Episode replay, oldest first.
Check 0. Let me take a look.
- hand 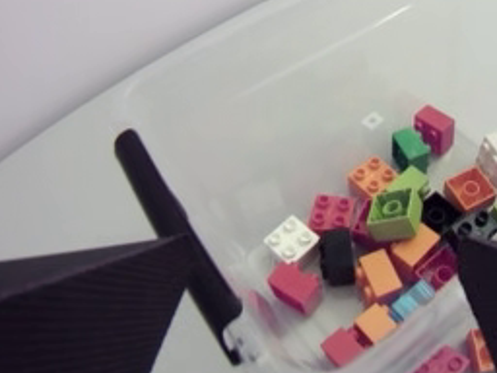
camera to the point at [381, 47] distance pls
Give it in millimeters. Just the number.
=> 290
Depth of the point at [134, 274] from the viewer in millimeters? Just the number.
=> 84
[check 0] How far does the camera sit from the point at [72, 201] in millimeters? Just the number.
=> 434
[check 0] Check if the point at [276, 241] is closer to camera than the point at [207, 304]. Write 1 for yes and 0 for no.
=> 0
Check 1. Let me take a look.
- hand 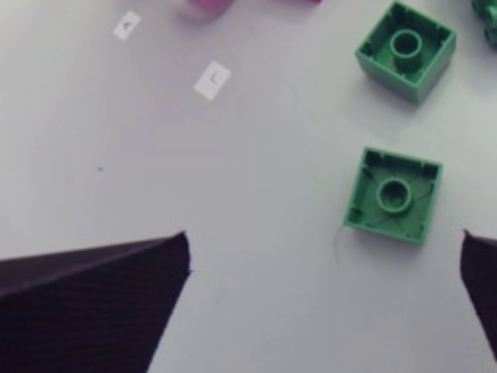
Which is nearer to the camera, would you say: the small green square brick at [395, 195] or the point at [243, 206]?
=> small green square brick at [395, 195]
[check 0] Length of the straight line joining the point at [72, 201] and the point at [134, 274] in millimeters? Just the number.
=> 385
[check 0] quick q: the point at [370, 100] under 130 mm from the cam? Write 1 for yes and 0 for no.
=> 0
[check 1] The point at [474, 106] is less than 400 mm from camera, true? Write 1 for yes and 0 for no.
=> 1
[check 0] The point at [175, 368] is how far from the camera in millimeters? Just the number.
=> 313
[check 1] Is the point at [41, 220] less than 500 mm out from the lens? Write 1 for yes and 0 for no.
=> 1
